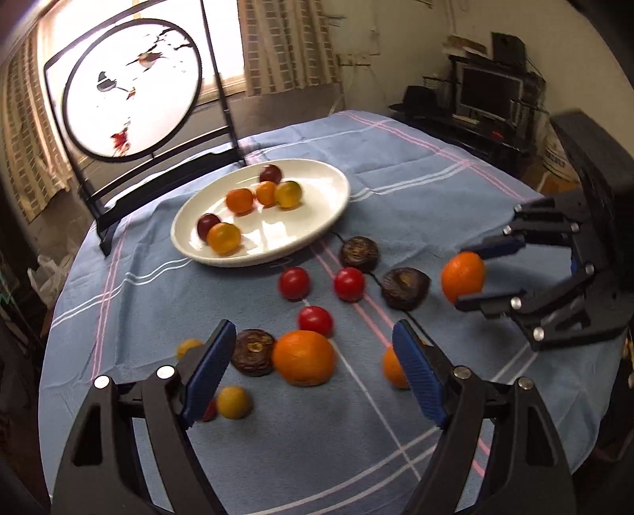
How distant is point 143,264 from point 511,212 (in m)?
0.563

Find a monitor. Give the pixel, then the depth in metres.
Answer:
[489, 93], 0.868 metres

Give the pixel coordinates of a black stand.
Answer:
(132, 84)

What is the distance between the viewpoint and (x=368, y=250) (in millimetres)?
242

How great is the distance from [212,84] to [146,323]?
1112 millimetres

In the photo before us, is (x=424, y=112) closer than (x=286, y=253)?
No

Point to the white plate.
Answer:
(336,193)

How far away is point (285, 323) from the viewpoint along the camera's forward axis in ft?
0.716

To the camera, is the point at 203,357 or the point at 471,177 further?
the point at 471,177

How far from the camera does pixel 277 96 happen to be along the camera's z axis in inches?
38.43

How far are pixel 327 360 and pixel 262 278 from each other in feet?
0.427

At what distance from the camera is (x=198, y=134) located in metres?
0.942

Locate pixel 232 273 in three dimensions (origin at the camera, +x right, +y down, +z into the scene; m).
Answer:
(-0.094, 0.015, 0.269)

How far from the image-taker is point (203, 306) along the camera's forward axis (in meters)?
0.242

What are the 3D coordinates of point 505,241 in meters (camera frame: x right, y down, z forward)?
(0.147, -0.014, 0.144)

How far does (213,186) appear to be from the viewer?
0.386 meters

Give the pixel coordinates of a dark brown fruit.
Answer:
[252, 352]

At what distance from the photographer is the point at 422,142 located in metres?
0.468

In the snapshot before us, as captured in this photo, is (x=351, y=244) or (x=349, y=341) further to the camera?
(x=351, y=244)

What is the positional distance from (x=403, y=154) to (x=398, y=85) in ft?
3.646

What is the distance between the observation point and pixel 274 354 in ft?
0.532
